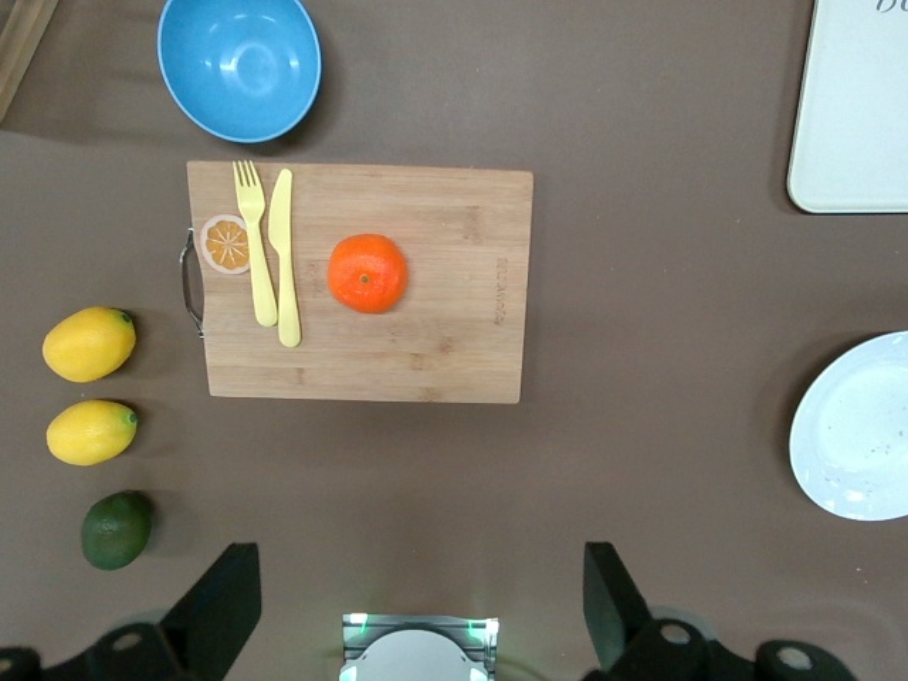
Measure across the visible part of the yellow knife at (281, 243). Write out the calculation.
Real size ≈ 16.8 cm
Opposite edges: (278, 175), (288, 346)
Apparent size = √((288 − 278)² + (346 − 175)²) = 171 px
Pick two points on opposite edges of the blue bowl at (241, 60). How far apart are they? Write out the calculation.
Real size ≈ 13.1 cm
Opposite edges: (162, 71), (319, 71)
Apparent size = 319 − 162 = 157 px
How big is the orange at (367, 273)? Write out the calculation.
Real size ≈ 7.2 cm
Opposite edges: (328, 273), (407, 273)
Apparent size = 407 − 328 = 79 px
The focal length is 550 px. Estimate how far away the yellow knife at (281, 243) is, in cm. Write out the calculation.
Depth = focal length × real size / apparent size = 550 × 16.8 / 171 = 54.0 cm
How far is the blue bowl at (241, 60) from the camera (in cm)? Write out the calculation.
Depth = focal length × real size / apparent size = 550 × 13.1 / 157 = 45.9 cm
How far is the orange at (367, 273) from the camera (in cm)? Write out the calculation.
Depth = focal length × real size / apparent size = 550 × 7.2 / 79 = 50.1 cm
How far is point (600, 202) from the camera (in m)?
0.55
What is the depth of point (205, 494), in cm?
62.6
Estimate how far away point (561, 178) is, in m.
0.54
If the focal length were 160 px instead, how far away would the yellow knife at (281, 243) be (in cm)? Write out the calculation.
Depth = focal length × real size / apparent size = 160 × 16.8 / 171 = 15.7 cm
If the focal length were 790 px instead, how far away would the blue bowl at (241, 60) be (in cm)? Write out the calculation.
Depth = focal length × real size / apparent size = 790 × 13.1 / 157 = 65.9 cm
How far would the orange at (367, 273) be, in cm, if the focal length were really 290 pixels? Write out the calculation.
Depth = focal length × real size / apparent size = 290 × 7.2 / 79 = 26.4 cm
